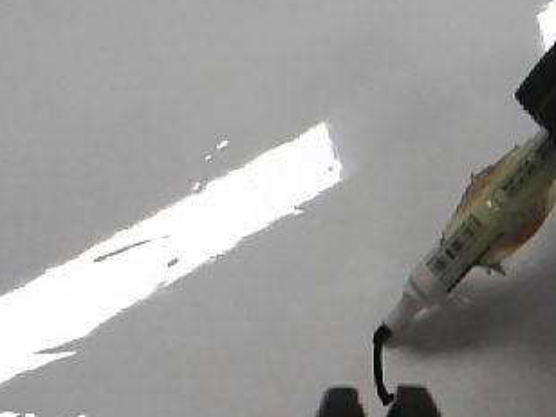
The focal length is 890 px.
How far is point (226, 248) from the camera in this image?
0.315 m

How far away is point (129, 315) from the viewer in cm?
29.5

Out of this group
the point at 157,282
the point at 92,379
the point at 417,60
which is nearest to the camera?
the point at 92,379

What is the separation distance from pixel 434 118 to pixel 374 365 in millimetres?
120

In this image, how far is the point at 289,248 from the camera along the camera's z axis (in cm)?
32.0

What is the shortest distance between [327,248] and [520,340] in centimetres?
7.8

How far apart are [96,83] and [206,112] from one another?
1.64 inches

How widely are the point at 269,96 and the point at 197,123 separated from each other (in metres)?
0.033

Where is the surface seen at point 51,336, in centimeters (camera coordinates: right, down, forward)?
(-6.9, 4.0, 28.6)

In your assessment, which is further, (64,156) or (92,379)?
(64,156)

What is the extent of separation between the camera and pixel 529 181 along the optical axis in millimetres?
280

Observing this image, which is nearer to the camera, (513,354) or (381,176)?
(513,354)

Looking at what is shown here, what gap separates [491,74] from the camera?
1.288 ft

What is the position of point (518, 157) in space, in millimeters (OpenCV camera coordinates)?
(78, -16, 282)

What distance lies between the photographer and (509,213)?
28.4 cm

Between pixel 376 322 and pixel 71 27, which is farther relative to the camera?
pixel 71 27

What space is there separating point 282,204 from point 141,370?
0.081 m

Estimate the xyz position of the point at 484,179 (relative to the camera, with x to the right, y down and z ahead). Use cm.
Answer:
(6.9, -1.0, 29.3)

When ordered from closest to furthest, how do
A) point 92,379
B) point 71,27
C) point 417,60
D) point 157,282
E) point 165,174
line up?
point 92,379 → point 157,282 → point 165,174 → point 71,27 → point 417,60

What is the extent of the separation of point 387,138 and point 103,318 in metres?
0.135

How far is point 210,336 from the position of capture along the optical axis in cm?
29.5

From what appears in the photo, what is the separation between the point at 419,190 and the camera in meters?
0.346

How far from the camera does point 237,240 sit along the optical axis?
1.043 feet
